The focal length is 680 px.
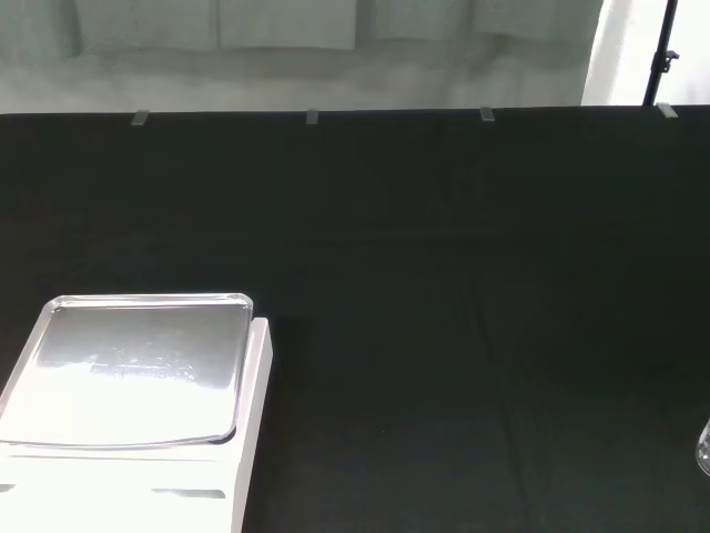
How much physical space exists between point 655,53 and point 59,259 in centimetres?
108.9

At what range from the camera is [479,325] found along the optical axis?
706mm

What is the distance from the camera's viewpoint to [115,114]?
1052mm

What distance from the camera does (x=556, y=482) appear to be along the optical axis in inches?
22.31

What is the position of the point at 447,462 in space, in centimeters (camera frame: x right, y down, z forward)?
(7.6, 16.7, 58.2)

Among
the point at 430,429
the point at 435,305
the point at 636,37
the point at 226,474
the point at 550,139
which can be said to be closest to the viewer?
the point at 226,474

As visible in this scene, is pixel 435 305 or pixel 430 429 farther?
pixel 435 305

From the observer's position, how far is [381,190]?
899 mm

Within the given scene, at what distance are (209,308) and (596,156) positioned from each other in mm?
619

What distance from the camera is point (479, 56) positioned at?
1.267m

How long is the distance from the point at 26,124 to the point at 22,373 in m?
0.604

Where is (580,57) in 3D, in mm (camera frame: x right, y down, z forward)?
(414, -392, 1272)

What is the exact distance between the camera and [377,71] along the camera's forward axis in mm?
1283

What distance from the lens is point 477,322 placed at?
71.1 centimetres

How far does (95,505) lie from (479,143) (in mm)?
702

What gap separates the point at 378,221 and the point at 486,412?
30.8 centimetres

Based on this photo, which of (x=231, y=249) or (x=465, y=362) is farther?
(x=231, y=249)

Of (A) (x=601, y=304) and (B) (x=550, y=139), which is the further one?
(B) (x=550, y=139)

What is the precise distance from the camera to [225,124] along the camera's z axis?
1.032 meters

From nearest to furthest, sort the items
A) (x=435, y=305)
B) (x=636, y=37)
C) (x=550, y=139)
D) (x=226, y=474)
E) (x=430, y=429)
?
(x=226, y=474), (x=430, y=429), (x=435, y=305), (x=550, y=139), (x=636, y=37)

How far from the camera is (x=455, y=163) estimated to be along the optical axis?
0.951 meters

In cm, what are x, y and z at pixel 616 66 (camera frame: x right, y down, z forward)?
(48.7, -38.1, 129.0)

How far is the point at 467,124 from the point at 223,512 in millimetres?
712
